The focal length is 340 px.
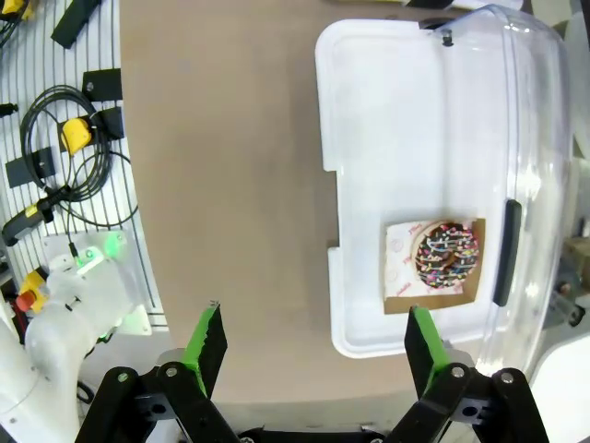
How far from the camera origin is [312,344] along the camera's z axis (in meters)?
0.452

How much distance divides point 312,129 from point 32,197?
550 mm

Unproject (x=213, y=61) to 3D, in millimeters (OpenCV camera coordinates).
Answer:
(-84, -195, 348)

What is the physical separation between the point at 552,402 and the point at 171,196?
0.819 meters

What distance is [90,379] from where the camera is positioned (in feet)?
4.937

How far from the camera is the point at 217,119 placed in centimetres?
36.9

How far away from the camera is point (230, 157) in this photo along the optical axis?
0.381 metres

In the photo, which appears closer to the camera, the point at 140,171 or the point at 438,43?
the point at 438,43

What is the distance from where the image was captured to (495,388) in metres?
0.076

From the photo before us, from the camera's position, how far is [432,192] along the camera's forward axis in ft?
1.245

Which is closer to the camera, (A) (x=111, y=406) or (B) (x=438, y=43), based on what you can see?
(A) (x=111, y=406)

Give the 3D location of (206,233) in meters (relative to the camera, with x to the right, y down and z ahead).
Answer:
(-0.101, 0.002, 0.412)

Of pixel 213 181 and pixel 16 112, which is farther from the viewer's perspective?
pixel 16 112

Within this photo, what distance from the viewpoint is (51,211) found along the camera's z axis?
51.2cm

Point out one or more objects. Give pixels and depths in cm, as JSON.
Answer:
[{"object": "sprinkled chocolate donut", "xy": [449, 254], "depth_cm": 38.2}]

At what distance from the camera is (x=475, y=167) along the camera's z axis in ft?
1.198

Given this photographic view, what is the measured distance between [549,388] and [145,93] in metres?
0.856

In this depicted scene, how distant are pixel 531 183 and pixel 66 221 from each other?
2.457ft
